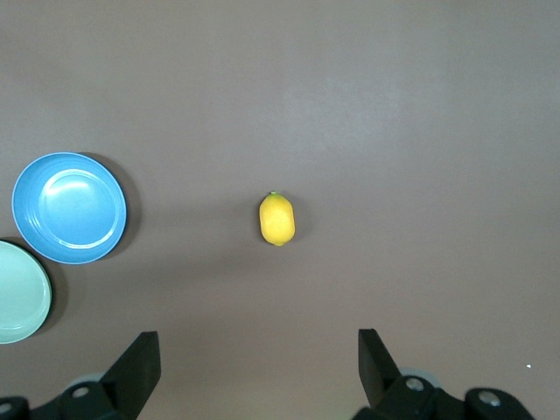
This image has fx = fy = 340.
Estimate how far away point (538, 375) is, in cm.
65.8
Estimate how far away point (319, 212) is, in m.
0.607
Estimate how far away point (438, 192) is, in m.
0.600
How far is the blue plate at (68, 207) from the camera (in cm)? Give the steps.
Actual size ≈ 19.2 cm
Edge pixels: (12, 208), (125, 208)
Apparent size = 125 − 12 = 113 px
Depth = focal length × actual size / apparent size = 340 × 19.2 / 113 = 57.8 cm
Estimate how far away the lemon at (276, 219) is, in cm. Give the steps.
Actual size ≈ 8.9 cm
Edge pixels: (274, 191), (279, 245)
Apparent size = √((279 − 274)² + (245 − 191)²) = 54 px
Depth = focal length × actual size / apparent size = 340 × 8.9 / 54 = 56.0 cm
